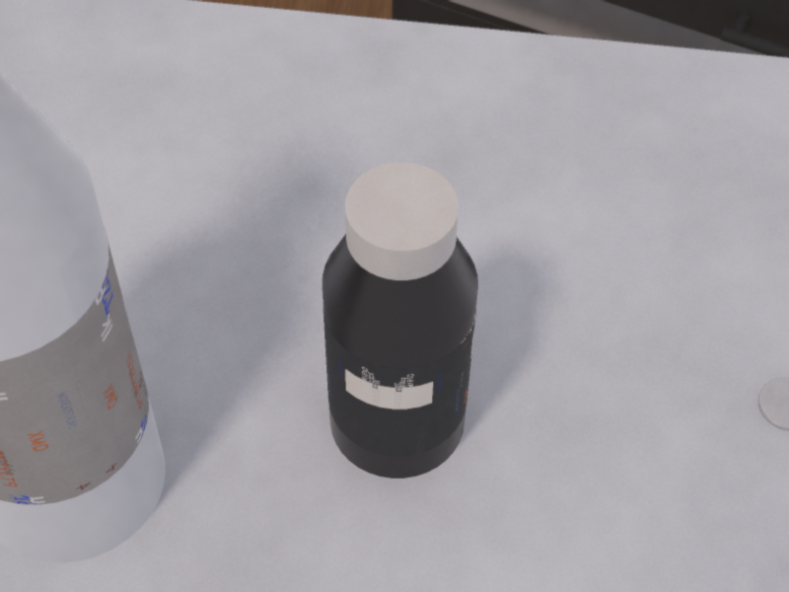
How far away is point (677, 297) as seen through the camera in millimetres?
489

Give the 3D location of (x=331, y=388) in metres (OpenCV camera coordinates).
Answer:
(-0.019, 0.028, 0.427)

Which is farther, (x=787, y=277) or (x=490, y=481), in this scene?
(x=787, y=277)

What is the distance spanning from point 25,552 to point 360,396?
115 mm

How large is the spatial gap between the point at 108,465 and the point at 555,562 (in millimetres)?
140

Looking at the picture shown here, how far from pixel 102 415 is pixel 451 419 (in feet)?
0.362

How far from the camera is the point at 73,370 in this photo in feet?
1.162

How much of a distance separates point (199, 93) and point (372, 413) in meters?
0.184

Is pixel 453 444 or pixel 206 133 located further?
pixel 206 133

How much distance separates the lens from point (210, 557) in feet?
1.415

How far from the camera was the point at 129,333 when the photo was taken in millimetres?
384

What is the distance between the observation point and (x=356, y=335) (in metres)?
0.386

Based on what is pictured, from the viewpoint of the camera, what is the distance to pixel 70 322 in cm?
34.1

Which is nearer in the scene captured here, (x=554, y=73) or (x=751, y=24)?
(x=554, y=73)

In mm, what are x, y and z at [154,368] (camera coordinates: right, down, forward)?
(-81, 24, 471)

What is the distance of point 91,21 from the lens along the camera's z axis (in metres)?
0.565

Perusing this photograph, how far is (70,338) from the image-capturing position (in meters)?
0.345
